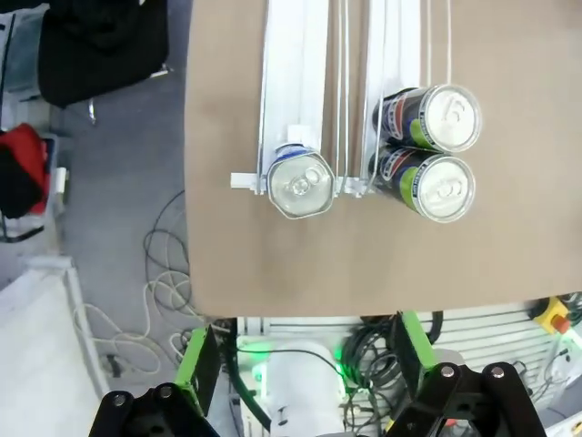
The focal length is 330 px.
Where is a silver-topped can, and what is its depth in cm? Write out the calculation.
Pixel: (300, 177)
Endpoints: (267, 181), (334, 181)
Apparent span = 334 − 267 = 67 px
Actual span ≈ 4.9 cm
Distance = focal length × actual span ÷ apparent span = 330 × 4.9 ÷ 67 = 24.1 cm
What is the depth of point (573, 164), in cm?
40.2
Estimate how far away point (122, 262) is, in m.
1.343
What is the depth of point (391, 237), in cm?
41.1
